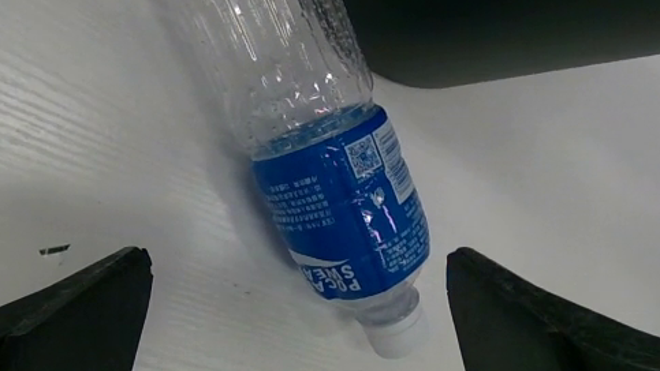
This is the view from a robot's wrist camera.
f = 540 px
<question>teleop check: sideways distance from claw to the blue label @ (340, 197)? Tell me briefly.</question>
<answer>That's 1.4 cm to the right.</answer>
<question>Lateral shift needed to align the end effector with the white cap @ (395, 340)? Tell me briefly.</question>
<answer>Roughly 4.1 cm to the right for the white cap @ (395, 340).</answer>
<question>What's the approach-axis offset to the white cap @ (395, 340) from the fingertips? Tell me briefly.</question>
<answer>I'd say 2.4 cm.</answer>
